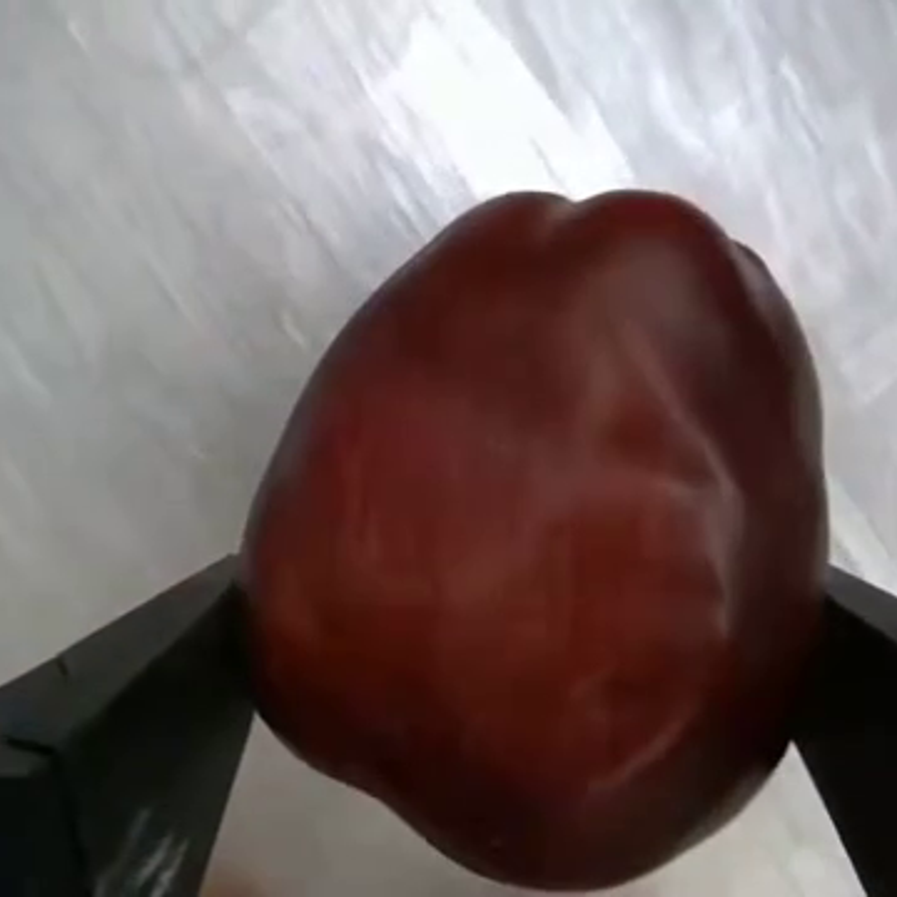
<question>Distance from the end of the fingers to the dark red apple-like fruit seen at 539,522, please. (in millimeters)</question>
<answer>I'd put it at 35 mm.</answer>
